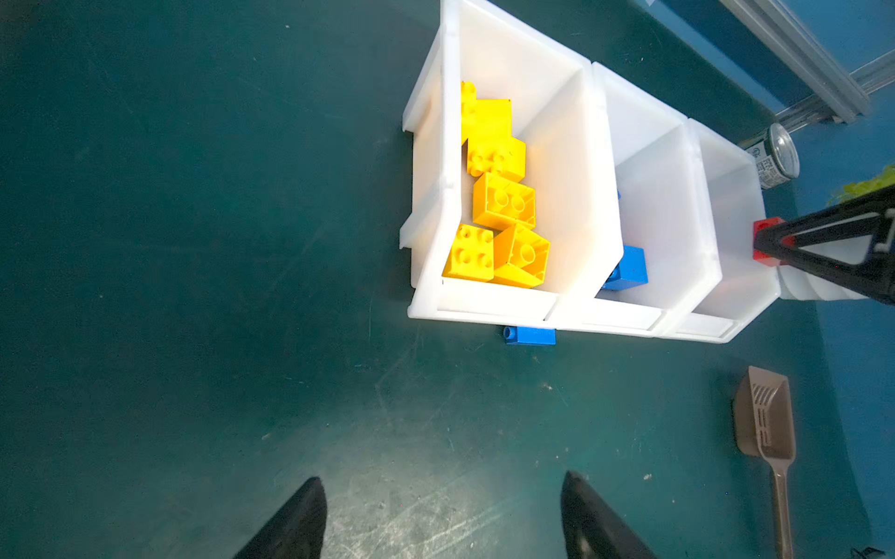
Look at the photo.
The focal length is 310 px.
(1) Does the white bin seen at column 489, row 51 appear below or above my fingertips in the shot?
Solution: above
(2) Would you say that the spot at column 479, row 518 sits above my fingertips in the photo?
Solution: no
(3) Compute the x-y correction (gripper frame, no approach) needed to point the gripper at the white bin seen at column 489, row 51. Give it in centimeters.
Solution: 3.5 centimeters to the right, 13.4 centimeters up
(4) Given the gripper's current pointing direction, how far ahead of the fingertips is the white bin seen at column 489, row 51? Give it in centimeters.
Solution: roughly 20.0 centimeters
